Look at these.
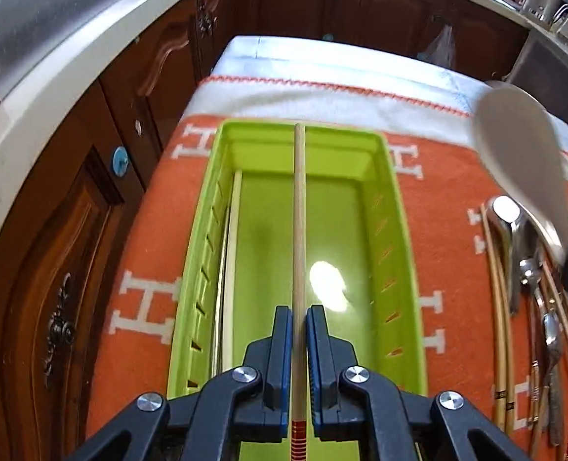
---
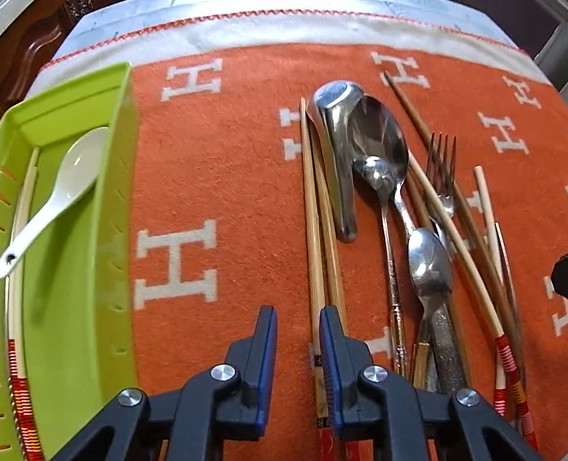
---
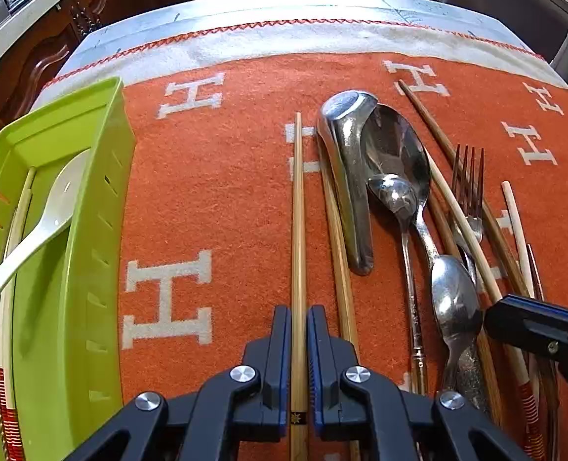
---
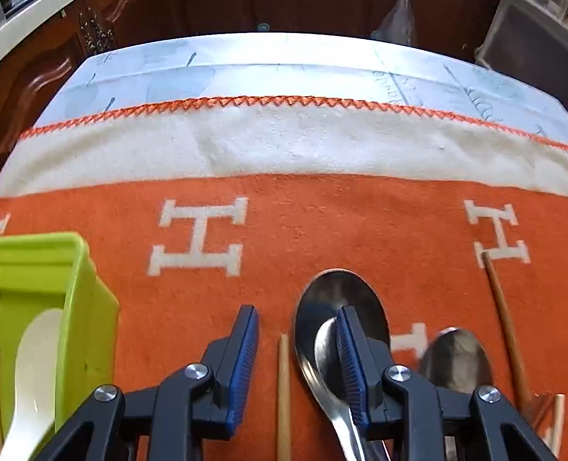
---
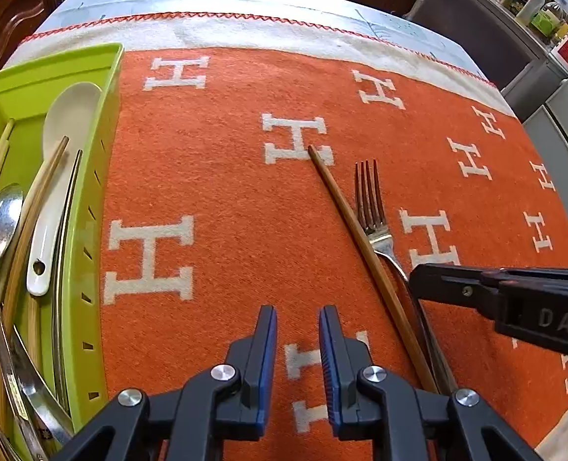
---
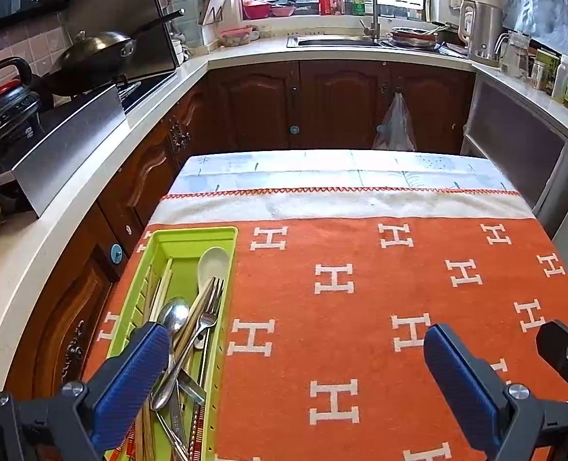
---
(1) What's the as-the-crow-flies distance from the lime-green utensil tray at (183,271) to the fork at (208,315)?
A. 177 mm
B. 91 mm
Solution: B.
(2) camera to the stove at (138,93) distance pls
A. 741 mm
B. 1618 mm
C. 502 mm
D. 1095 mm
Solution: A.
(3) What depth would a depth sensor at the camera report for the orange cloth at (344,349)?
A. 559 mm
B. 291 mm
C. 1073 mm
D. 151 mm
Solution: B.
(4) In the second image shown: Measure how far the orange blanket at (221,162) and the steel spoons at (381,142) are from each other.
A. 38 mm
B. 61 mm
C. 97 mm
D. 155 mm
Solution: C.
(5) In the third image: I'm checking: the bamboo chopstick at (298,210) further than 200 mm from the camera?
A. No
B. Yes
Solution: A.
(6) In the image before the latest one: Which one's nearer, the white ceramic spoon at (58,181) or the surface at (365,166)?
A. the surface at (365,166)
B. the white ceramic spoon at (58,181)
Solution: B.
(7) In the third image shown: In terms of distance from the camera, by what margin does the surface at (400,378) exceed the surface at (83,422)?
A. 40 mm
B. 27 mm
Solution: A.
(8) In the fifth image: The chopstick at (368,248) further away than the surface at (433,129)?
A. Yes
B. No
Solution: B.
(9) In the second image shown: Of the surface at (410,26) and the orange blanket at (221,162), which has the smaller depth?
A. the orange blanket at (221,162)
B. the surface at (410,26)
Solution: A.
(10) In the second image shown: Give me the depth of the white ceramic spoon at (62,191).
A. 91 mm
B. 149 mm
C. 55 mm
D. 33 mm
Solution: B.
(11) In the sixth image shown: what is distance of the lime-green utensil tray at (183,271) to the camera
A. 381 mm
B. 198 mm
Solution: A.
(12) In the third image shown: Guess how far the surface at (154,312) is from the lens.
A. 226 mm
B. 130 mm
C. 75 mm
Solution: B.
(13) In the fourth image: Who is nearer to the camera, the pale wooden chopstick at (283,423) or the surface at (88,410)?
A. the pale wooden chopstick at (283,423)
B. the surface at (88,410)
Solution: B.
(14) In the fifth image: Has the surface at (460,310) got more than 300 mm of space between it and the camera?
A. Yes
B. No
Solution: B.
